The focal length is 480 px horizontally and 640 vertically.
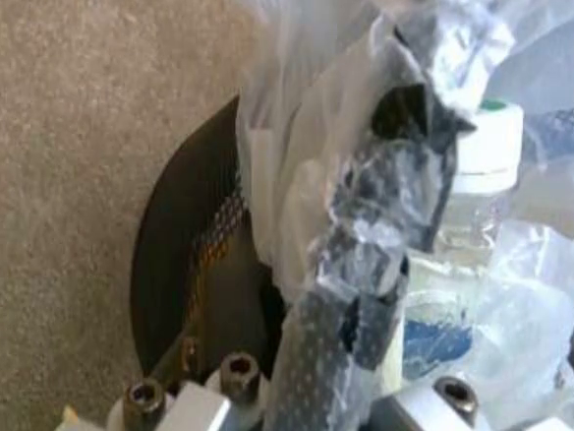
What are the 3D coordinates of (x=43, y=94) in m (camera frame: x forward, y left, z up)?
(0.318, 0.170, 0.064)

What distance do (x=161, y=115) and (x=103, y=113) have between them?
4.5cm

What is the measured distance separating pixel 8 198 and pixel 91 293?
0.072 metres

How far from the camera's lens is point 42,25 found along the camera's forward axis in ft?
1.076

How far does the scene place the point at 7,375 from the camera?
26.9 cm

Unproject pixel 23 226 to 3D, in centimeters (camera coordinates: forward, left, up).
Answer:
(29.2, 17.3, -0.5)

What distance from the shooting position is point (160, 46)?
375 millimetres

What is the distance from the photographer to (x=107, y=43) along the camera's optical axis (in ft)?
1.153

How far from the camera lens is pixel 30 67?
1.040ft

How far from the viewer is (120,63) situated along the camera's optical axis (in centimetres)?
35.4

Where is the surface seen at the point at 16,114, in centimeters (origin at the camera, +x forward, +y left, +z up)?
(30.5, 18.4, 5.2)

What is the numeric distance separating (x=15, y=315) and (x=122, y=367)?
7.4 centimetres

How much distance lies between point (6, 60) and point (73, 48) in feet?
0.154

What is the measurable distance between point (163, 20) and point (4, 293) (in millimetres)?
202

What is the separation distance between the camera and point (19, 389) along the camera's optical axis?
271 mm

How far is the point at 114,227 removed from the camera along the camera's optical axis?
1.066 ft

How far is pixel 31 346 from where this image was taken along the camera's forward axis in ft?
0.920
